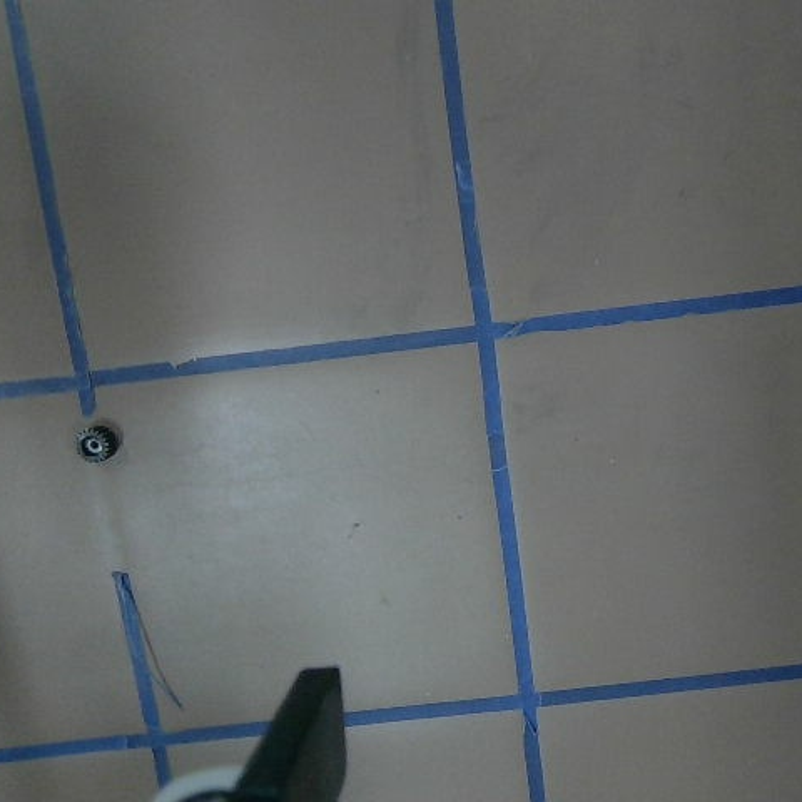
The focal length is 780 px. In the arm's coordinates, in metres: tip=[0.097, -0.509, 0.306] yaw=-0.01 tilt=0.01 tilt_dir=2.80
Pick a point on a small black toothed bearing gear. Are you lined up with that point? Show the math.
Small black toothed bearing gear: at (99, 441)
Spot straight below the gripper: (543, 440)
Offset right in the image ≈ -0.270 m
Offset up in the image ≈ 0.005 m
Image right, in the arm's axes = (cos(yaw), sin(yaw)) = (cos(-0.01), sin(-0.01)) = (1.000, -0.010)
Image up, in the arm's axes = (-sin(yaw), cos(yaw)) = (0.010, 1.000)
Move = offset right * image right + offset up * image up = -0.270 * (1.000, -0.010) + 0.005 * (0.010, 1.000) = (-0.270, 0.008) m
Target = tip + move = (0.097, -0.509) + (-0.270, 0.008) = (-0.173, -0.501) m
Distance to move = sqrt((-0.270)^2 + 0.008^2) = 0.270 m
Lined up (within 0.02 m)? 0.270 >= 0.02, so no
